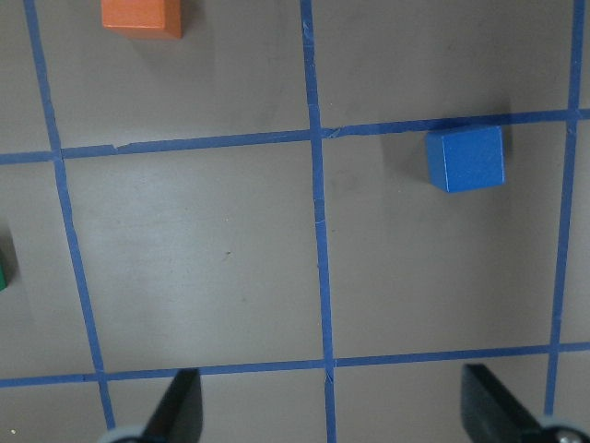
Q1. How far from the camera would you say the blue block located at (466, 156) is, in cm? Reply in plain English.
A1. The range from the camera to the blue block located at (466, 156) is 35.0 centimeters.

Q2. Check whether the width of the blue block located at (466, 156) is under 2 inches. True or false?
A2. false

